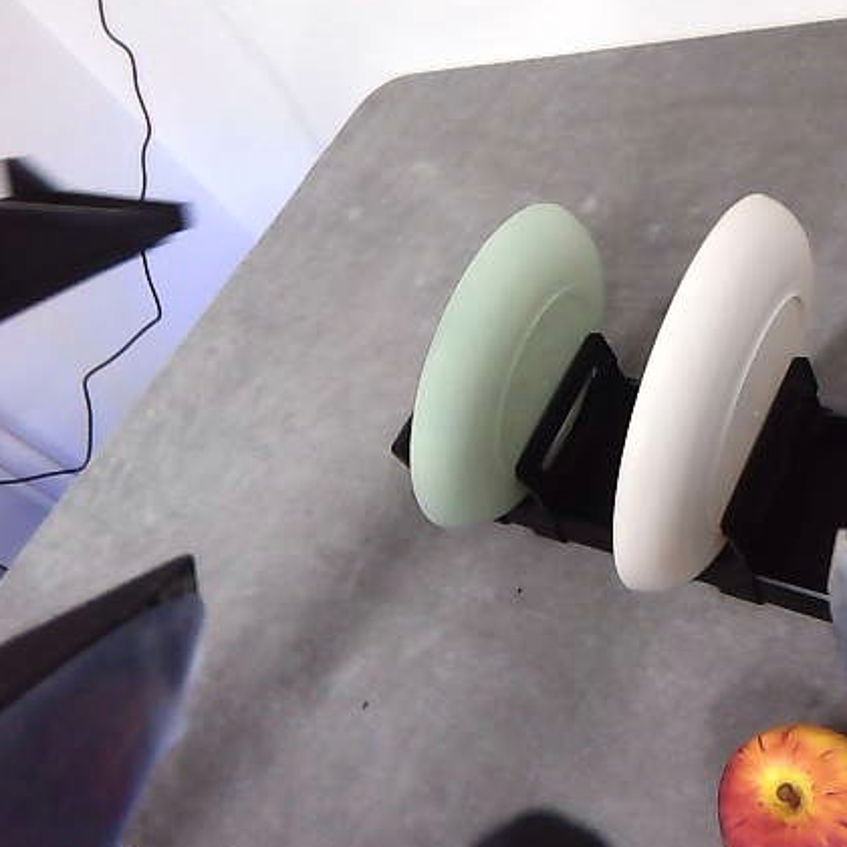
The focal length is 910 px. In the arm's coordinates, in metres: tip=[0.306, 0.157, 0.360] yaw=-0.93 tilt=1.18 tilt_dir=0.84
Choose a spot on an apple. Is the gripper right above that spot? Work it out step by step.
Apple: pixel (807, 813)
Spot straight below the gripper: below the image
Error right in the image: about 0.040 m
Error up in the image: about -0.053 m (as if seen from straight overhead; perspective puts the point's pixel above the landing spot)
Image right, in the arm's axes = (cos(yaw), sin(yaw)) = (cos(-0.93), sin(-0.93)) = (0.598, -0.802)
Image up, in the arm's axes = (-sin(yaw), cos(yaw)) = (0.802, 0.598)
Move = error right * image right + error up * image up = 0.040 * (0.598, -0.802) + (-0.053) * (0.802, 0.598) = (-0.019, -0.064) m
Target = tip + move = (0.306, 0.157) + (-0.019, -0.064) = (0.287, 0.093) m
Length of the move = sqrt((-0.019)^2 + (-0.064)^2) = 0.067 m
Lined up (within 0.02 m)? 0.067 >= 0.02, so no
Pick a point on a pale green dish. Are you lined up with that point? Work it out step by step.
Pale green dish: pixel (525, 303)
Spot straight below the gripper: below the image
Error right in the image: about -0.080 m
Error up in the image: about 0.287 m
Image right, in the arm's axes = (cos(yaw), sin(yaw)) = (cos(-0.93), sin(-0.93)) = (0.598, -0.802)
Image up, in the arm's axes = (-sin(yaw), cos(yaw)) = (0.802, 0.598)
Move = error right * image right + error up * image up = -0.080 * (0.598, -0.802) + 0.287 * (0.802, 0.598) = (0.182, 0.236) m
Target = tip + move = (0.306, 0.157) + (0.182, 0.236) = (0.488, 0.393) m
Length of the move = sqrt(0.182^2 + 0.236^2) = 0.298 m
Lined up (within 0.02 m)? 0.298 >= 0.02, so no
